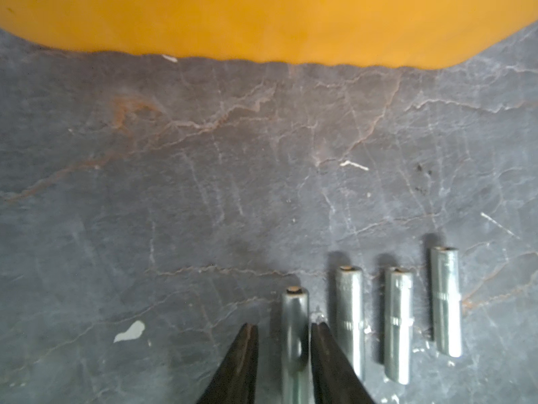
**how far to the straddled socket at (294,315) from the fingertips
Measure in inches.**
The fingertips are 0.4 in from the straddled socket at (294,315).

